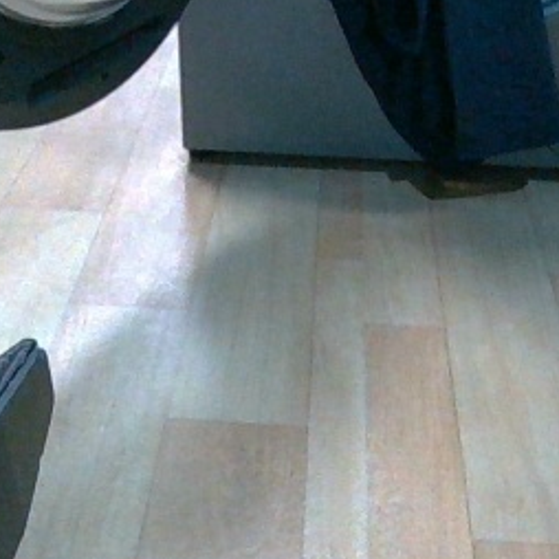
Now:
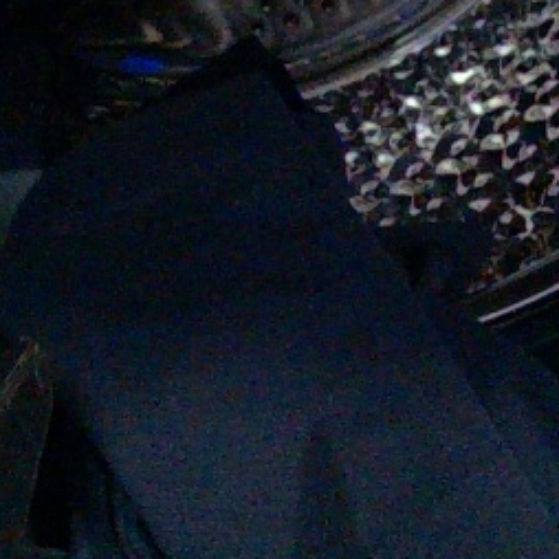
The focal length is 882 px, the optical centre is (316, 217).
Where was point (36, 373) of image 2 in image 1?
on the gripper
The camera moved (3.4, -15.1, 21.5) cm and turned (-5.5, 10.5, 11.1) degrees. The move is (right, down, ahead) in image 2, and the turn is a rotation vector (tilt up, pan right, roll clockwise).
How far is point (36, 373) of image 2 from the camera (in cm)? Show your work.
Match in image 1: it moves with the camera, so can't triangulate
Estimated depth ≈ 10.1 cm
